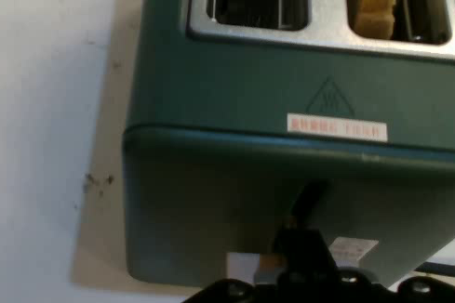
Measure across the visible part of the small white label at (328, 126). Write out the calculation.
Physical span ≈ 3.0 cm
Opposite edges: (288, 122), (387, 133)
Span in the image = √((387 − 288)² + (133 − 122)²) = 100 px
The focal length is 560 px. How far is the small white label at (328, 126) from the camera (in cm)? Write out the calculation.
Depth = focal length × physical span ÷ span in the image = 560 × 3.0 ÷ 100 = 16.8 cm
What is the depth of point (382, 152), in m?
0.17
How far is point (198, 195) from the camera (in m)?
0.19
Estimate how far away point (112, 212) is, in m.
0.32
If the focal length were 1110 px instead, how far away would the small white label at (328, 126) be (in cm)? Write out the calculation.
Depth = focal length × physical span ÷ span in the image = 1110 × 3.0 ÷ 100 = 33.3 cm
